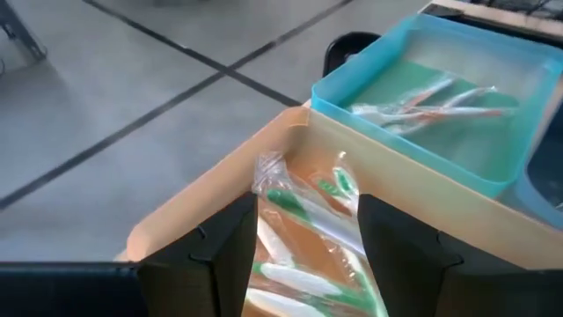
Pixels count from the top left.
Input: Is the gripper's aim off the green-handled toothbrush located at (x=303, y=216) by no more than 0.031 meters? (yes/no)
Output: no
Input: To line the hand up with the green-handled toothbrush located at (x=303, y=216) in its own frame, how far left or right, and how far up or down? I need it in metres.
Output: 0.007 meters right, 0.074 meters down
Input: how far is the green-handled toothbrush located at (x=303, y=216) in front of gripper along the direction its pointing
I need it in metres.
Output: around 0.120 meters
